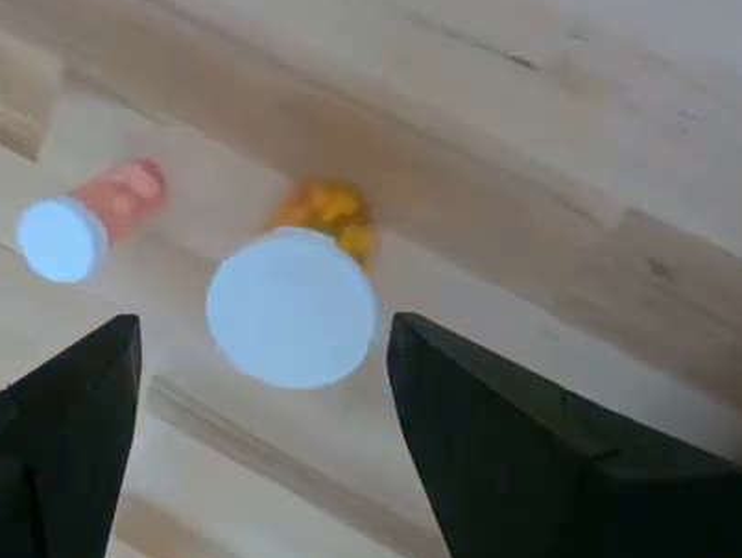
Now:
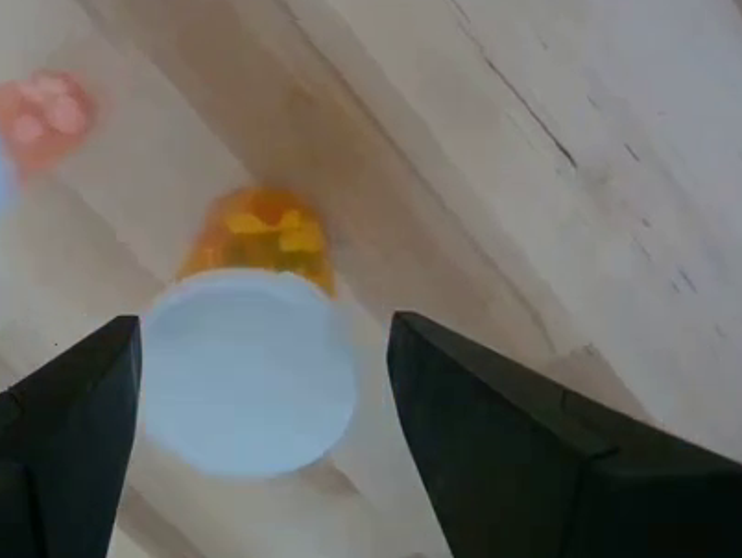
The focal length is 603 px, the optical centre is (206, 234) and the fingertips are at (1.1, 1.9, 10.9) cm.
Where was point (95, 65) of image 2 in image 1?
[154, 144]
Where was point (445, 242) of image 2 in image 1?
[455, 168]
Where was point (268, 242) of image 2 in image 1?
[313, 217]
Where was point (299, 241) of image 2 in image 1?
[334, 209]
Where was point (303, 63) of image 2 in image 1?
[285, 81]
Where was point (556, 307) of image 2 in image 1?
[586, 190]
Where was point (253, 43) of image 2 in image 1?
[249, 82]
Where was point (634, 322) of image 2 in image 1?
[662, 173]
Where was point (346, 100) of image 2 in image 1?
[327, 94]
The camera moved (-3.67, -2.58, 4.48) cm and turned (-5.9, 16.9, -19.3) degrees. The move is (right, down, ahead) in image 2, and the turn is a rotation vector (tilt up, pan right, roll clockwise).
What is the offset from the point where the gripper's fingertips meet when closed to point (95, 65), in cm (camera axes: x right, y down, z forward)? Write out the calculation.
Match in image 1: (154, 144)
Lens distortion: small
Corrected for the turn = (154, 144) rotated by (5.9, -16.9, 19.3) degrees = (13, 27)
Disparity in x = 13 - 95 = -82 px
Pixels from centre = 13 - 206 = -193 px
Depth = (focal length · move right - pixels from centre · move ahead) / disparity = (603 · (-3.67) - (-193) · 4.48) / (-82) = (-2213.01 - (-864.64)) / (-82) = -1348.37 / (-82) = 16.4 cm
Right of the camera = (x - centre x) · depth / focal length = (95 - 206) · 16.4 / 603 = -3.0 cm
Down from the camera = (y - centre y) · depth / focal length = (65 - 234) · 16.4 / 603 = -4.6 cm
Offset = (right, down, depth) - fingertips = (-3.0, -4.6, 16.4) - (1.1, 1.9, 10.9) = (-4.1, -6.5, 5.5) cm
Between the fingers? no
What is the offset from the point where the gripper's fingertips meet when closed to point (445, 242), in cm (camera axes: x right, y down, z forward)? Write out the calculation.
Match in image 1: (455, 168)
Lens distortion: small
Corrected for the turn = (455, 168) rotated by (5.9, -16.9, 19.3) degrees = (286, 165)
Disparity in x = 286 - 445 = -159 px
Pixels from centre = 286 - 206 = 80 px
Depth = (focal length · move right - pixels from centre · move ahead) / disparity = (603 · (-3.67) - 80 · 4.48) / (-159) = (-2213.01 - 358.4) / (-159) = -2571.41 / (-159) = 16.2 cm
Right of the camera = (x - centre x) · depth / focal length = (445 - 206) · 16.2 / 603 = 6.4 cm
Down from the camera = (y - centre y) · depth / focal length = (242 - 234) · 16.2 / 603 = 0.2 cm
Offset = (right, down, depth) - fingertips = (6.4, 0.2, 16.2) - (1.1, 1.9, 10.9) = (5.3, -1.7, 5.3) cm
Between the fingers? no
